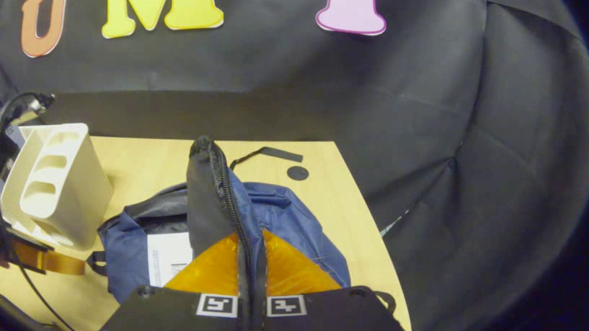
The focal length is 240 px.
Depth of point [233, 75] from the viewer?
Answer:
523 mm
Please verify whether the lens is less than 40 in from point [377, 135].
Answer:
yes
